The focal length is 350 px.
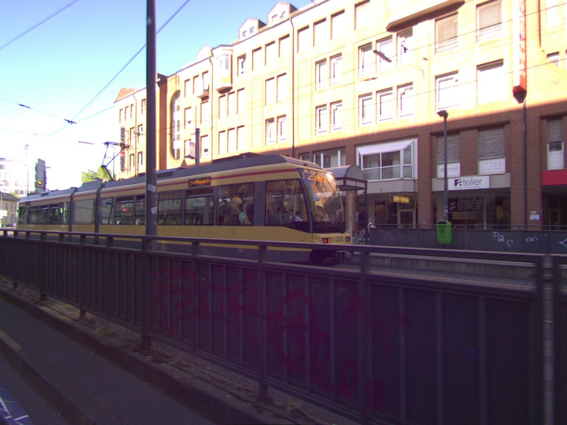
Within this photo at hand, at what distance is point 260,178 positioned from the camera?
33.4ft

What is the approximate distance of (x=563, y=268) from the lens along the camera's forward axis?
8.10 m

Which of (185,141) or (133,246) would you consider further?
(185,141)

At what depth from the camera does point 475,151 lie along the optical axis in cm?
1957

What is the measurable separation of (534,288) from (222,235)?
7.99 meters

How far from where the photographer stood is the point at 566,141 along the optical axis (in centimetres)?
2107

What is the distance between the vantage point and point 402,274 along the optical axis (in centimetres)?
935

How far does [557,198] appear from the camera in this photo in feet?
87.5

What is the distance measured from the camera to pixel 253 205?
10.2 meters

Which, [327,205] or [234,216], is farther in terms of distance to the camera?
[234,216]

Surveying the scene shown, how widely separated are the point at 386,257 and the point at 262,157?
4.68 metres

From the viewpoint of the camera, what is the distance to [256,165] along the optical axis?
1045 centimetres

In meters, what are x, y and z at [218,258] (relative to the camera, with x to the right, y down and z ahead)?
(-2.17, 1.49, 11.60)

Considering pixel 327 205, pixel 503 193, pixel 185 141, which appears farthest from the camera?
pixel 185 141

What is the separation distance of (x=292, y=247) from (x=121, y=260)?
22.8 ft

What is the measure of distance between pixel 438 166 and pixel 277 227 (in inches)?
584

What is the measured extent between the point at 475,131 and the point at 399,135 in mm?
4066

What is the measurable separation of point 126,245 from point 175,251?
370cm

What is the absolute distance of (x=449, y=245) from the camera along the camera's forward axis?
37.8 feet

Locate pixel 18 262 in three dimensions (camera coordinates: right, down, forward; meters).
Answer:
(-4.21, 0.77, 5.50)

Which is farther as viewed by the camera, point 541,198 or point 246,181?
point 541,198

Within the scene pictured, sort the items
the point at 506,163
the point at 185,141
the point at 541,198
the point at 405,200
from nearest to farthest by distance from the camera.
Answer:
1. the point at 541,198
2. the point at 506,163
3. the point at 405,200
4. the point at 185,141

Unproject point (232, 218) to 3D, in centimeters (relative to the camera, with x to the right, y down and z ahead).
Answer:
(-207, 23, 1427)
